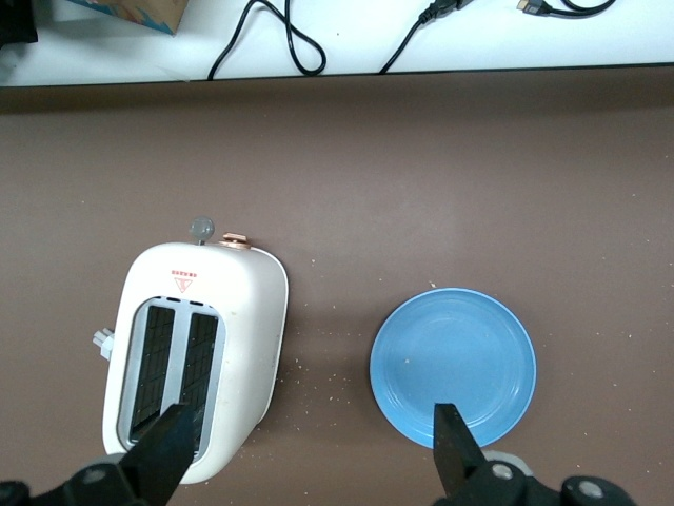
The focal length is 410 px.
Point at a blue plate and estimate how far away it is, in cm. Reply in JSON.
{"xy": [453, 345], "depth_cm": 50.6}
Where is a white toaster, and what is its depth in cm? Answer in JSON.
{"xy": [195, 339], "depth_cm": 37.9}
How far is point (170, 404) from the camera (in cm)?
37.2
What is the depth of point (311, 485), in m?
0.522
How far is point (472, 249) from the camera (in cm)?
51.4
